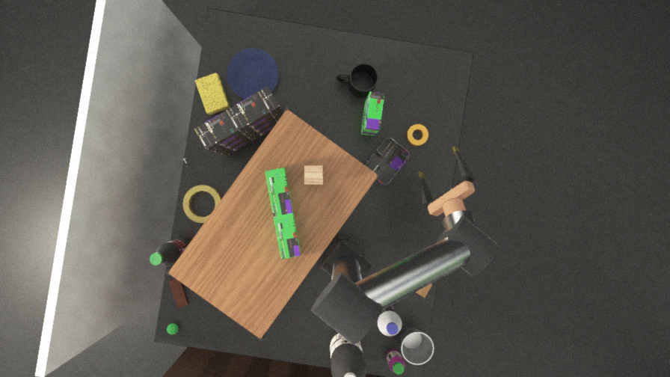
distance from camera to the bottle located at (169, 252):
1.4 m
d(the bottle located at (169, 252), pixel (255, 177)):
0.3 m
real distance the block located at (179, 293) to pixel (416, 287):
0.8 m
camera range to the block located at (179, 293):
1.5 m
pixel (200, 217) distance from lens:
1.5 m
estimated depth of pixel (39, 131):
2.1 m
